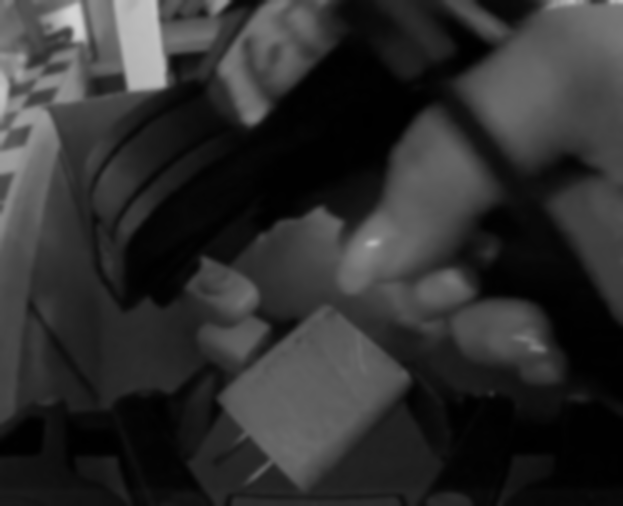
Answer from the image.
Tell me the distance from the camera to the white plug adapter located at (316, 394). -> 13.1cm
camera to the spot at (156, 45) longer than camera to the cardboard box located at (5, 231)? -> yes
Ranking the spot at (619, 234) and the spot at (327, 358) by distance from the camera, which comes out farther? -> the spot at (327, 358)
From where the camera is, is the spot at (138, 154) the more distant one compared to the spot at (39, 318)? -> no
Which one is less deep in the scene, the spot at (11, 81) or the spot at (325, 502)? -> the spot at (325, 502)
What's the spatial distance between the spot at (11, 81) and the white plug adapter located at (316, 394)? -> 41.3cm
